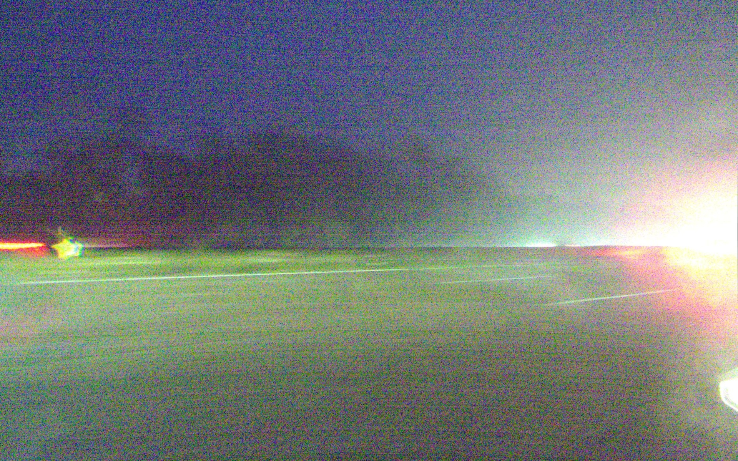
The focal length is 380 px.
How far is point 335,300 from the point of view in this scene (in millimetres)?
8083

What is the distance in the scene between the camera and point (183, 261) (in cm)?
1245

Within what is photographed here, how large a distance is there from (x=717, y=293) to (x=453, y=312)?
854cm

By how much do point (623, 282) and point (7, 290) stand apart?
53.6 ft

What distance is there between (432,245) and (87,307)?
44.7 ft

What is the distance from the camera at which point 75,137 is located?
1.64 meters

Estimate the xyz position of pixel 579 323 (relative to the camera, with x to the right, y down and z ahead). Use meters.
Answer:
(3.60, 1.50, 6.56)

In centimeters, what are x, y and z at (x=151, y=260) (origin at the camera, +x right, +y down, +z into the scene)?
(-700, 82, 1201)

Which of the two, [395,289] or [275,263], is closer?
[395,289]

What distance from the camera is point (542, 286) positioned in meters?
10.4

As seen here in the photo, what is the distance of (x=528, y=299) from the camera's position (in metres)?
8.66

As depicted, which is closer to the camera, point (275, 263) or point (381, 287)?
point (381, 287)

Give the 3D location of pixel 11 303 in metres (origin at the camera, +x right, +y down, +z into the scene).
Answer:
(-6.75, 1.26, 7.08)

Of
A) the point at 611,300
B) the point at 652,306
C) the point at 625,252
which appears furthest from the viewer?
the point at 625,252

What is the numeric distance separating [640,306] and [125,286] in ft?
38.7

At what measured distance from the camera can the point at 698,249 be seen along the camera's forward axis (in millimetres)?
26552

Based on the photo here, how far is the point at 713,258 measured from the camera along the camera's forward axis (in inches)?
1024

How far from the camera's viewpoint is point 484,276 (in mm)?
13070

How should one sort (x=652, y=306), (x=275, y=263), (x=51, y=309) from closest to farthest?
(x=51, y=309) → (x=652, y=306) → (x=275, y=263)

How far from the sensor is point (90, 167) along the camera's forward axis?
1.67 metres

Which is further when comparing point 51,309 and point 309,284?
point 309,284

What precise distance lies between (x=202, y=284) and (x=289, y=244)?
7.64 m

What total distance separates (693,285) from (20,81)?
15.3 metres
